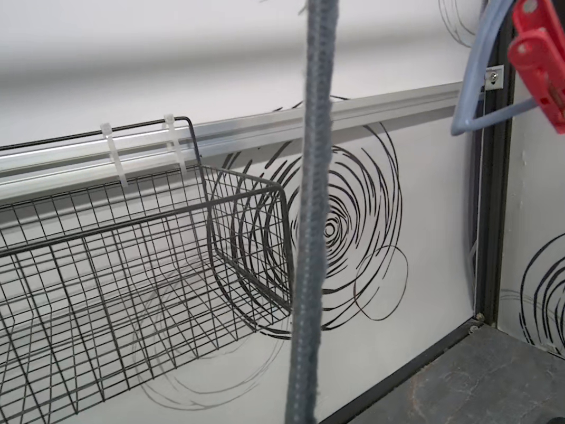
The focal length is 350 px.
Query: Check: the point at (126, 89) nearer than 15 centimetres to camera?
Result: No.
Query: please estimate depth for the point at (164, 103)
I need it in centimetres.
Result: 34.7 centimetres.
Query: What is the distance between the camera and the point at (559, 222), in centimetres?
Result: 53.7 centimetres.
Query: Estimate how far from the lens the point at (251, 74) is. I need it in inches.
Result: 15.2 inches.
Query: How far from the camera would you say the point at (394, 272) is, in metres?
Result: 0.579 metres.
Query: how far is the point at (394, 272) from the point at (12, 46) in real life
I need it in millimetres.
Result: 533 millimetres.
